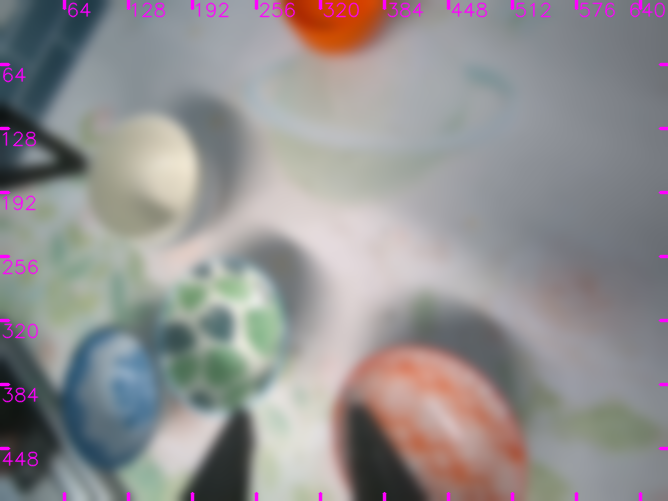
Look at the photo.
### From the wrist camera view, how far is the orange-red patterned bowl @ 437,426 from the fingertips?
About 19.4 cm

